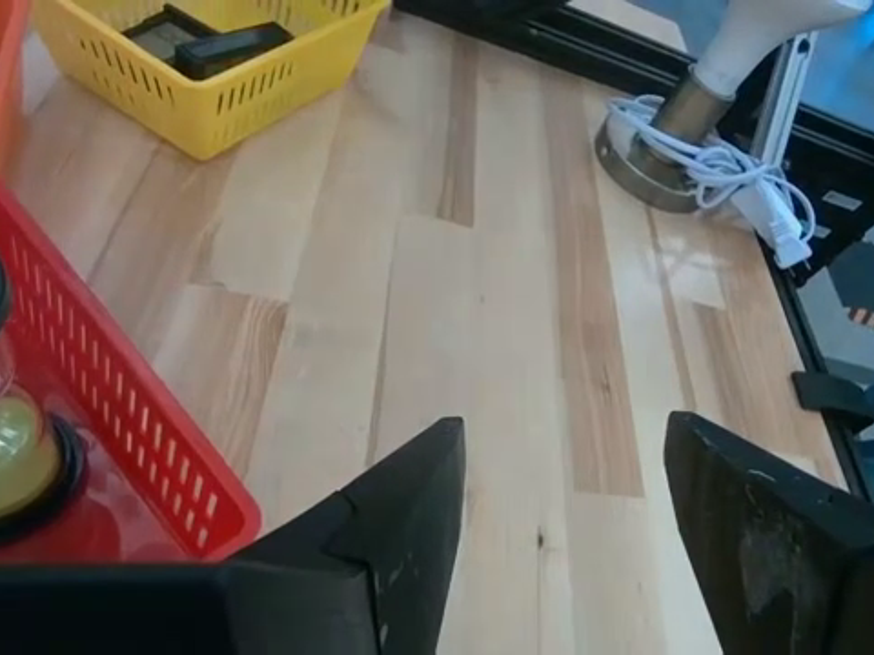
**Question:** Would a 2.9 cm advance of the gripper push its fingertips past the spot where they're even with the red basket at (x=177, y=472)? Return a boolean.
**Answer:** false

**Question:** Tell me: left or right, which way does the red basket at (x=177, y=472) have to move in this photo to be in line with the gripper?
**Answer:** right

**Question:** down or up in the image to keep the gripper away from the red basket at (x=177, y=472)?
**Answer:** up

